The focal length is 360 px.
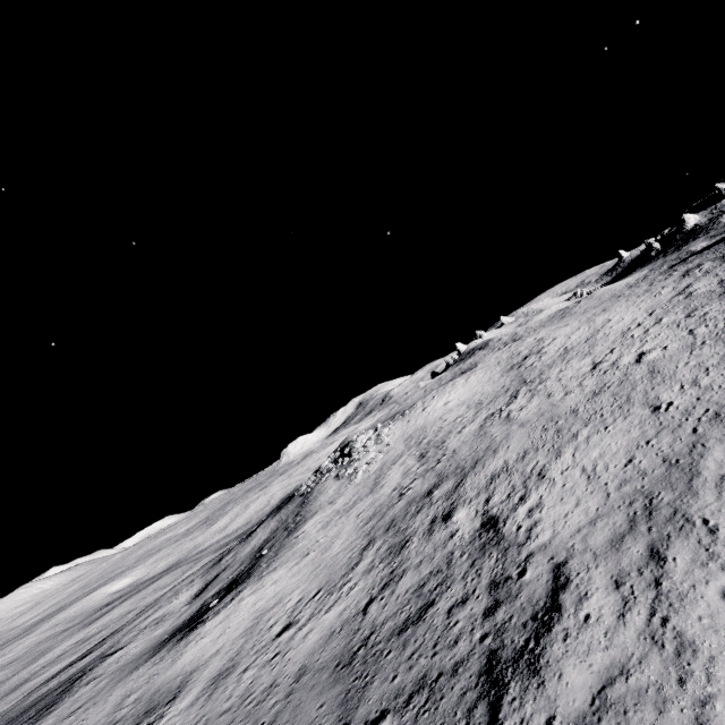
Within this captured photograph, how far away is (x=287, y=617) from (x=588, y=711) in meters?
16.1

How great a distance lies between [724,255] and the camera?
3116 cm

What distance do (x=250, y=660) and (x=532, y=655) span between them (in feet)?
47.2

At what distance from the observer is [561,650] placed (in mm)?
9422

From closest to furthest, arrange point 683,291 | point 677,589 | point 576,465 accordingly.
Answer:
point 677,589 → point 576,465 → point 683,291

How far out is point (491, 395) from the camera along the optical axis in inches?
1324

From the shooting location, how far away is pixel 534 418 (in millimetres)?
24203

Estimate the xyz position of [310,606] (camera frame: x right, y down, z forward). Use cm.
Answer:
(-275, 1303, 1934)

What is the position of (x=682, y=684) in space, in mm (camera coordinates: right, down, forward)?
(6483, 6529, 7344)

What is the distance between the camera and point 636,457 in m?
15.1

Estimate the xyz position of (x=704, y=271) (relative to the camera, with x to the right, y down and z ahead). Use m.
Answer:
(28.78, -7.68, 30.55)

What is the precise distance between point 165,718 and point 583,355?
34.4 meters

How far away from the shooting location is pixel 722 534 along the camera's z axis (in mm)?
9883

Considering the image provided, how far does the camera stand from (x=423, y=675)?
36.4ft

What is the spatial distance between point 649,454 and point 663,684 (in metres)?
9.48

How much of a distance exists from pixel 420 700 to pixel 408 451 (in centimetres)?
2312

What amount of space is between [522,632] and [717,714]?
181 inches

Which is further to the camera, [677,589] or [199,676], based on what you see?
[199,676]

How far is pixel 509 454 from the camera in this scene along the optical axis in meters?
21.8

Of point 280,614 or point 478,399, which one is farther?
point 478,399

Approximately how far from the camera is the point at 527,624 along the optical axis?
1076 cm

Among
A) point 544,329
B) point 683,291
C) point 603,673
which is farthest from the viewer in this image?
point 544,329

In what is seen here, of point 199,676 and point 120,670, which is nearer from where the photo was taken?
point 199,676
